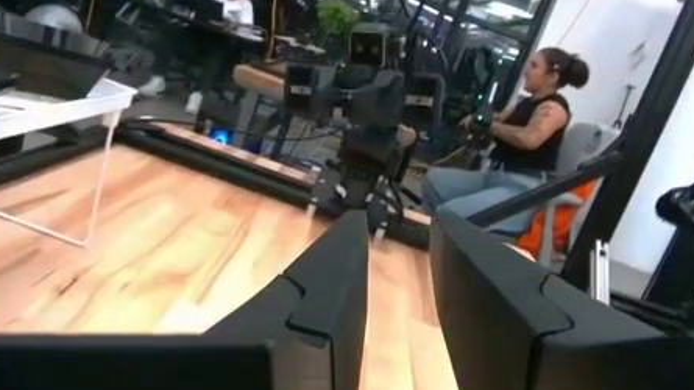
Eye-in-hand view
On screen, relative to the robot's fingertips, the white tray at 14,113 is higher.
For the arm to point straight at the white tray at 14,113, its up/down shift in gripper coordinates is 3.2 centimeters down.
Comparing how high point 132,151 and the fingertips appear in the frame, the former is higher.
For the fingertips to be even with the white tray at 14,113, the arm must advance 21.0 centimeters.
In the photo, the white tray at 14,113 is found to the left of the gripper.
